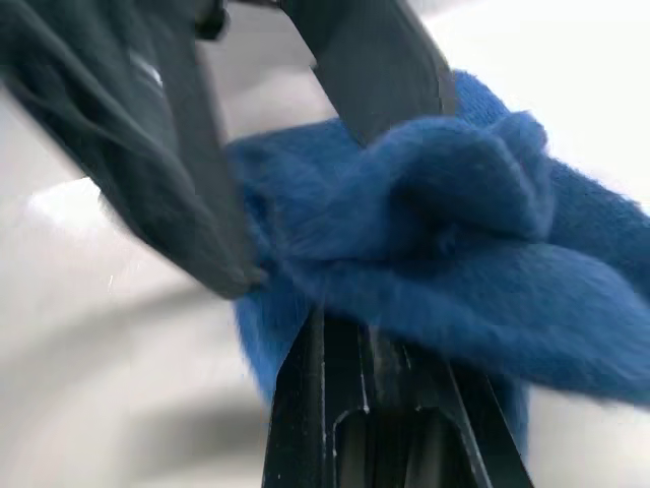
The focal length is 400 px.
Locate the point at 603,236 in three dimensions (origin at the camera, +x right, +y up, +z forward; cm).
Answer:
(5.0, 0.1, 7.0)

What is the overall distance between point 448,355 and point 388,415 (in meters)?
0.013

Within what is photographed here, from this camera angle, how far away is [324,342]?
0.210 feet

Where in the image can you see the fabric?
(457, 254)

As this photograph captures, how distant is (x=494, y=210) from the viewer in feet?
0.205

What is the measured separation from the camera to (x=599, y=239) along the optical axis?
0.069 meters

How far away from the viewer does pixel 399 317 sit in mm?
62

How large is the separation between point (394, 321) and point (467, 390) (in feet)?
0.047

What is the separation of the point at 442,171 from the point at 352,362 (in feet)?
0.106

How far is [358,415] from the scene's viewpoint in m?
0.058

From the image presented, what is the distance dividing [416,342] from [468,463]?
18mm

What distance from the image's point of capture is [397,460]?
60mm

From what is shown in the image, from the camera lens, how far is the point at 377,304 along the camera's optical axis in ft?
0.205

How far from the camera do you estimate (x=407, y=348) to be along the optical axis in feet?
0.206

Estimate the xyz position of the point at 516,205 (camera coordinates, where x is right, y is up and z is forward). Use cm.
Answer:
(3.1, 0.6, 6.3)
